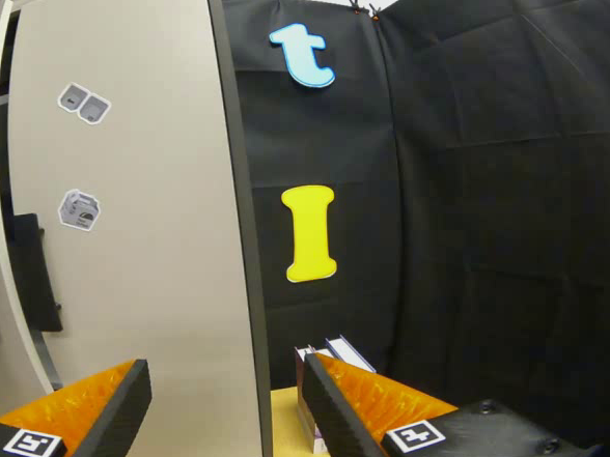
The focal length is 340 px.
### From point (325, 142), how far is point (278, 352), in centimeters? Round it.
84 centimeters.

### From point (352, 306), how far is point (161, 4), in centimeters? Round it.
114 centimeters.

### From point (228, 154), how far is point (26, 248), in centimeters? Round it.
23 centimeters.

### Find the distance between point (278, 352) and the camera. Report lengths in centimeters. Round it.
112 centimeters.

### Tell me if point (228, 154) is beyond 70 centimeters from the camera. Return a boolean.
False

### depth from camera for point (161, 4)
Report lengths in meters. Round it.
0.28 meters.

